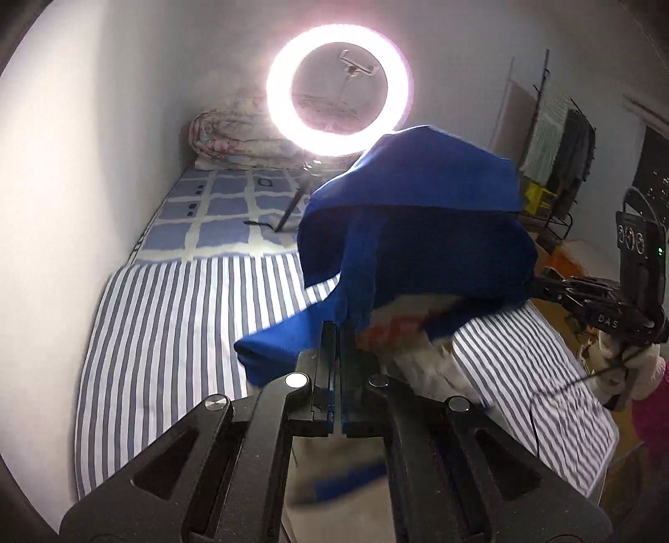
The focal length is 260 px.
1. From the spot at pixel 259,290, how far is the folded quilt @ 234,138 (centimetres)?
~74.7 centimetres
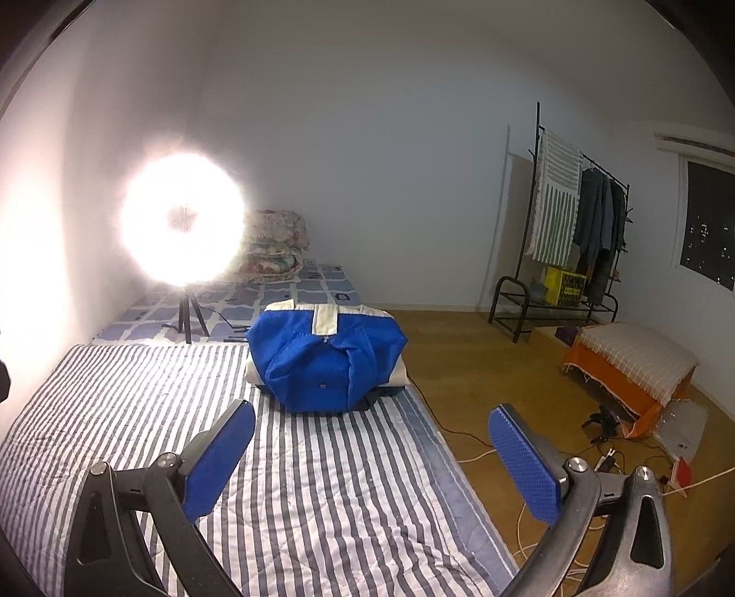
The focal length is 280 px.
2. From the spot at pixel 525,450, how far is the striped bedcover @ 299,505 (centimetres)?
~34.6 centimetres
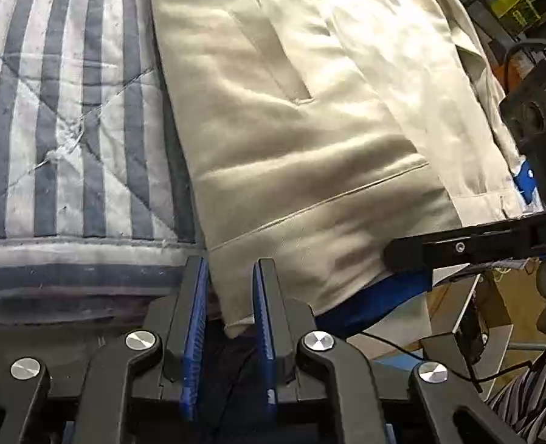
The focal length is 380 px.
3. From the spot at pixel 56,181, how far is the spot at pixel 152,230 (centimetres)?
~5.1 centimetres
